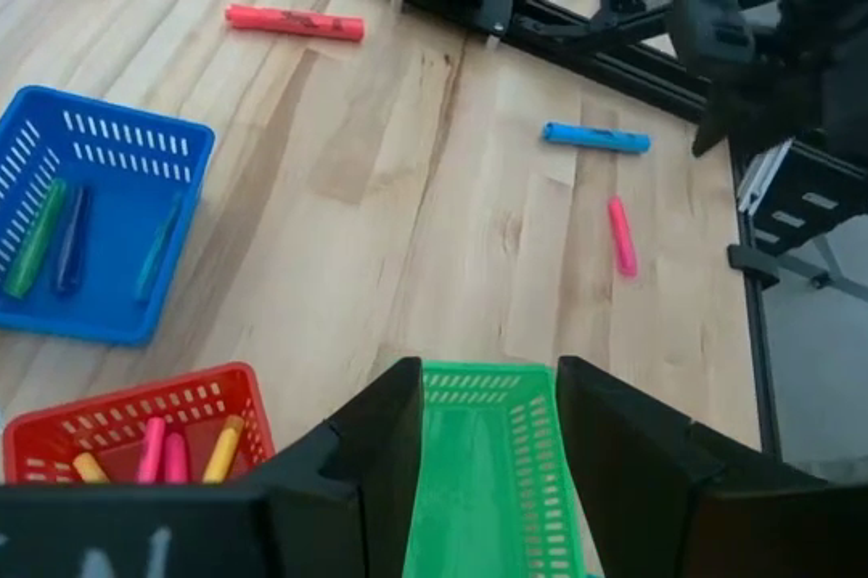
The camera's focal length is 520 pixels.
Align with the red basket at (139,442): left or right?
Left.

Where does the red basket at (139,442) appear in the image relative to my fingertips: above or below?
Below.

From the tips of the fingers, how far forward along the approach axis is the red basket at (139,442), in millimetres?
157mm.

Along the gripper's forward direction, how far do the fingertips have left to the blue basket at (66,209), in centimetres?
24.7cm.

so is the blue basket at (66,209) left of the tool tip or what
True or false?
True.

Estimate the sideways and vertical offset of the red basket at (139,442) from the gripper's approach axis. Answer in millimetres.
Left 191mm and down 130mm.

